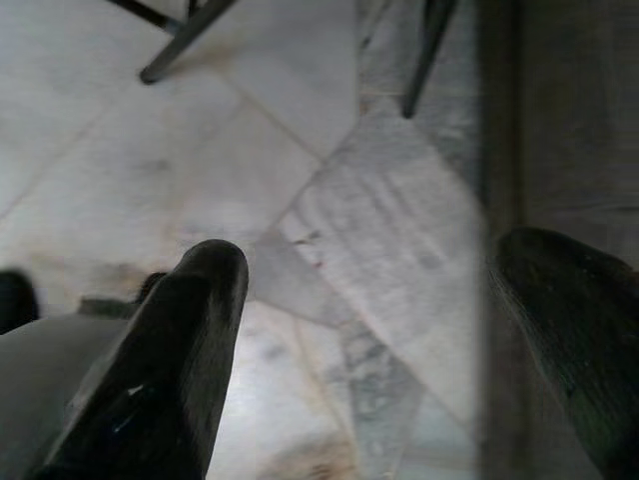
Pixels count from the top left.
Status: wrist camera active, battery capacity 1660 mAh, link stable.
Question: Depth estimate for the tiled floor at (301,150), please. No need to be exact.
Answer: Roughly 65 centimetres from the viewpoint.

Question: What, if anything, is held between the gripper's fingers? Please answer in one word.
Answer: Nothing

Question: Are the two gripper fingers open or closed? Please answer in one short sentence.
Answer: The gripper fingers are open.

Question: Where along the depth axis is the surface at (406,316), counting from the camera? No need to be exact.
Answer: Close to 67 centimetres.

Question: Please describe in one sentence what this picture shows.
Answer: The picture shows a blurry view past two dark gripper fingers towards a floor of pale, irregularly cut stone tiles, with thin dark legs of an object visible at the top.

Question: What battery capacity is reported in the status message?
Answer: 1660 mAh

